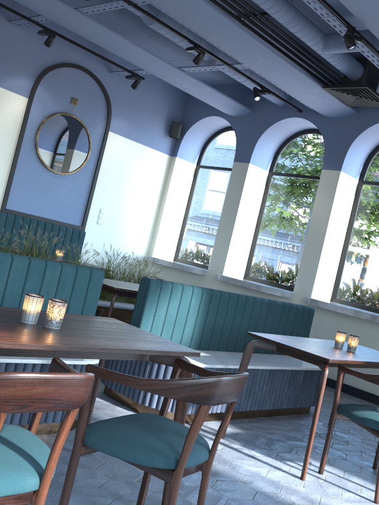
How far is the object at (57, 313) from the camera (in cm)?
246.8
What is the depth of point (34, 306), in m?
2.42
